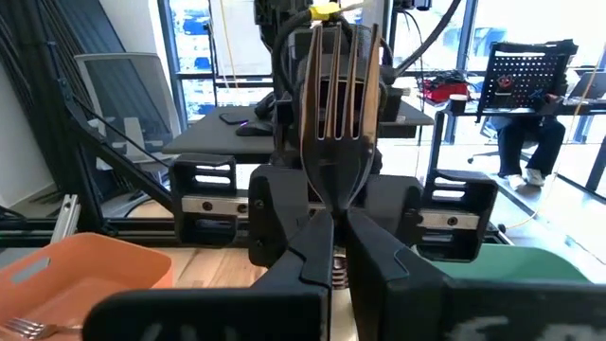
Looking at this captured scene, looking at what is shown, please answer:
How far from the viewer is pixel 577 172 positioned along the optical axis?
279.3 centimetres

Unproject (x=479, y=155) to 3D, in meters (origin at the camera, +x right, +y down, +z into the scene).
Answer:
(1.746, -0.151, 3.129)

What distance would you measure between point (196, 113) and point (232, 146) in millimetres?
2742

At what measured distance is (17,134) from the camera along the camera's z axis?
2335 millimetres

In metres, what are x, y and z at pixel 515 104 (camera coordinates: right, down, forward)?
(1.332, -0.425, 1.964)

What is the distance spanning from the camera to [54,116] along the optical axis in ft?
1.512

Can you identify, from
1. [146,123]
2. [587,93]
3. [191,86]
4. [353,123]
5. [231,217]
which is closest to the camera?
[353,123]

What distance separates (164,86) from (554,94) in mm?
2412

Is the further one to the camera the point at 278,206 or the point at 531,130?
the point at 531,130

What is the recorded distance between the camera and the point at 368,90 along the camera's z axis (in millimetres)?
107

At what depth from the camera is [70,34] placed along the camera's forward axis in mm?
2272

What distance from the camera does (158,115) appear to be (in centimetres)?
187.5

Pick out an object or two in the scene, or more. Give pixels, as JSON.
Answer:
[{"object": "white-handled fork", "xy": [336, 95]}]

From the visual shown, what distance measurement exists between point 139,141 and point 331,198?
2089 mm

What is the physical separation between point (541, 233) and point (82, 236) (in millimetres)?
2506

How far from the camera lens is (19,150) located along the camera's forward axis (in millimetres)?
2356

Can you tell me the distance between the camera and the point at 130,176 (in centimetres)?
50.5

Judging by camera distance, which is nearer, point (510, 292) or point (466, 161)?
point (510, 292)
